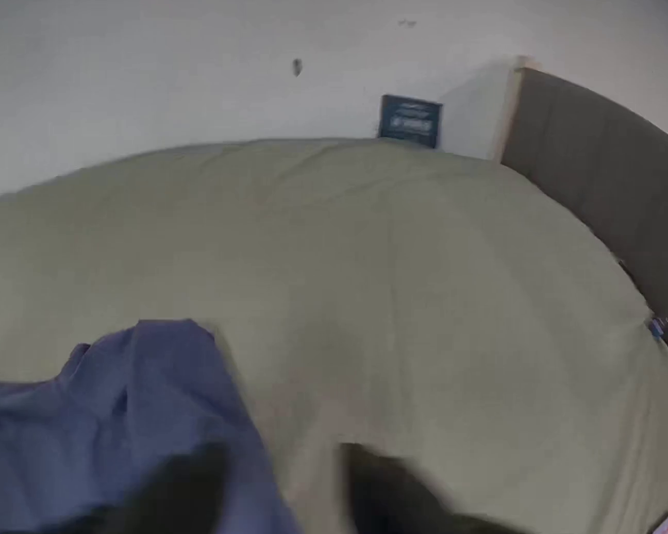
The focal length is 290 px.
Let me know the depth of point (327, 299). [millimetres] ~269 millimetres.
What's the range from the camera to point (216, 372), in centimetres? ~20.8 centimetres.
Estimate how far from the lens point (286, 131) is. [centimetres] ~72.5 centimetres.
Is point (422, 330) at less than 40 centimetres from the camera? Yes.
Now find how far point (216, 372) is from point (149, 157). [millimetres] ~630 millimetres.
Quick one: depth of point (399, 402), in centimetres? ~19.8 centimetres.
